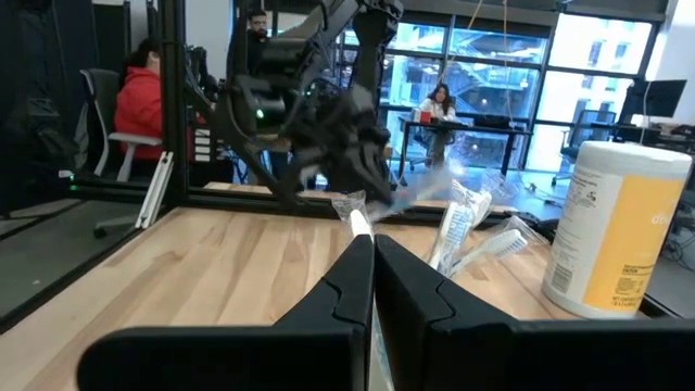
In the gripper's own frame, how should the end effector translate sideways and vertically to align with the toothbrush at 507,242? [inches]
right 4.4 inches / down 2.9 inches
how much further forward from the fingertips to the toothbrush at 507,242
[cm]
approx. 14.2 centimeters
